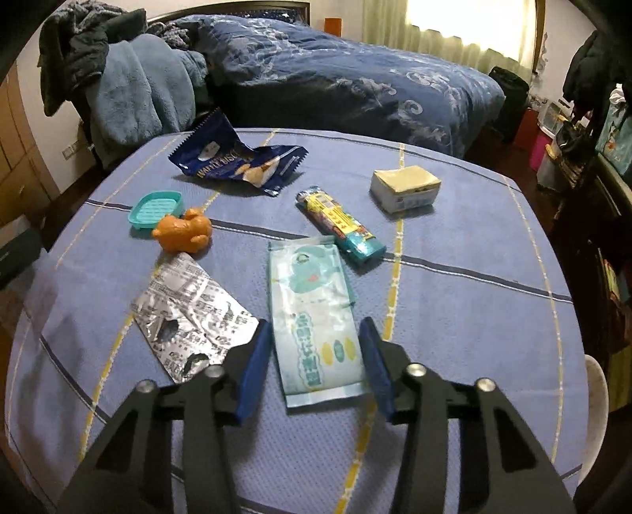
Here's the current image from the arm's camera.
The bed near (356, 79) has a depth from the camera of 13.1 in.
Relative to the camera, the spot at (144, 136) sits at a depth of 15.1 in.
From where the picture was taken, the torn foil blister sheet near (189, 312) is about 5.0 in away.
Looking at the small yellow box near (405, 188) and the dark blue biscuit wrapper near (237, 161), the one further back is the dark blue biscuit wrapper.
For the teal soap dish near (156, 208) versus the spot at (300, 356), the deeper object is the teal soap dish near (156, 208).
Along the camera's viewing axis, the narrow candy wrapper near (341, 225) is 6.4 in out.
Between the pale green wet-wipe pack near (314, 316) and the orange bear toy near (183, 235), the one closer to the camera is the pale green wet-wipe pack.
